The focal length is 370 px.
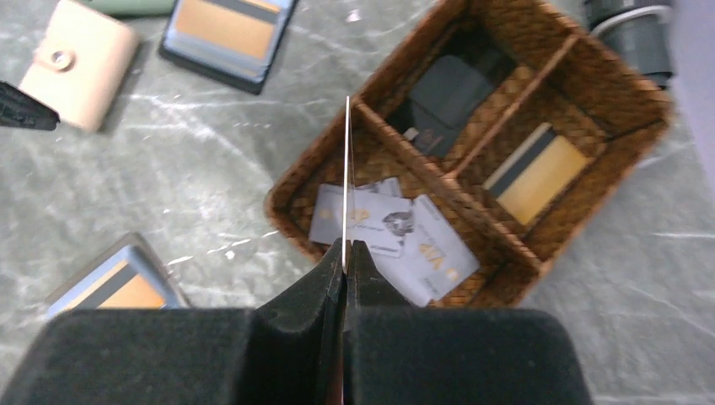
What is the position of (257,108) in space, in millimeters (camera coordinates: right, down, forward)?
(-103, -90, 354)

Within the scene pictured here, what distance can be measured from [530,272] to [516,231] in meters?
0.070

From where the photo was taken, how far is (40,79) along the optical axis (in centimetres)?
33.6

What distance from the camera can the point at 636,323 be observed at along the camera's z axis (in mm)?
333

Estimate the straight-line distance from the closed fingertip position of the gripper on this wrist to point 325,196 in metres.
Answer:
0.196

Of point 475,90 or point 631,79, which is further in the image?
point 475,90

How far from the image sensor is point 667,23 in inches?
12.02

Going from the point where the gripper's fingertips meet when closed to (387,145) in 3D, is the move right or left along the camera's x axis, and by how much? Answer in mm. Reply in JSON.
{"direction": "right", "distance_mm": 27}

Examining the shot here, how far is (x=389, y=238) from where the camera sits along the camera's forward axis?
0.337 metres

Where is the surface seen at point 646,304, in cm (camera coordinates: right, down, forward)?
(26.0, 9.5, 33.3)

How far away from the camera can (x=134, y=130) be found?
357 mm

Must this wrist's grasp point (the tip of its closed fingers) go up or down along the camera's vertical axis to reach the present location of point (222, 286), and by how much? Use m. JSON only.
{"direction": "down", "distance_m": 0.063}

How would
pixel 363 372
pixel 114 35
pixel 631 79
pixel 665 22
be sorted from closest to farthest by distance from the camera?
pixel 363 372
pixel 631 79
pixel 665 22
pixel 114 35

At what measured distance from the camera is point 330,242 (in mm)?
337

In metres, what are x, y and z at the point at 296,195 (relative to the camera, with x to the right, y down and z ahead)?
(-0.063, -0.005, 0.343)

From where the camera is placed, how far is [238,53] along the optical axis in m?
0.340

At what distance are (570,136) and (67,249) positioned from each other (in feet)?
1.623

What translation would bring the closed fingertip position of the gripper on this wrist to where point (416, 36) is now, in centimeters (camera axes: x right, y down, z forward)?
(4.7, -14.6, 13.3)

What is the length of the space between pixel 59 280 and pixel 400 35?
1.339 ft

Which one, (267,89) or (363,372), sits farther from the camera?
(267,89)

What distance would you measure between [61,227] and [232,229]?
17.1 cm

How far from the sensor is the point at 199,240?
349mm

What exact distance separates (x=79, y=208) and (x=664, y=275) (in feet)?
1.839

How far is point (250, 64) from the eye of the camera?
0.343 metres

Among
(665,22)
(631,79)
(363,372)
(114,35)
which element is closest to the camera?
(363,372)

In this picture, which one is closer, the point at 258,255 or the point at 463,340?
the point at 463,340

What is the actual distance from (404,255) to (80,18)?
37.3 cm
